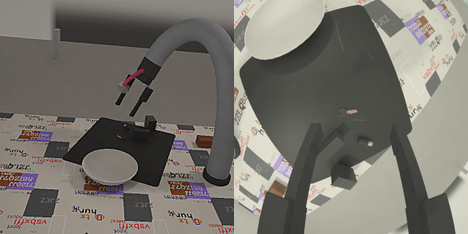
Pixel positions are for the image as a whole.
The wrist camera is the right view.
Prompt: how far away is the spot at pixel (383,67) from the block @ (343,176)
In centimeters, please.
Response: Straight line: 26.1 cm.

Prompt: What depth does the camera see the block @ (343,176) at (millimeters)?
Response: 225 mm from the camera.

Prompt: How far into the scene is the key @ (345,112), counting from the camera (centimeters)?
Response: That's 23.2 cm.

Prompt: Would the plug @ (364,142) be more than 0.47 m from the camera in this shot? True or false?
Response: false

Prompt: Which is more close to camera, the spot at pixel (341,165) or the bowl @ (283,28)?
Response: Closer: the bowl @ (283,28)

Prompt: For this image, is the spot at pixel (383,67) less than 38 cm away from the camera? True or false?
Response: true

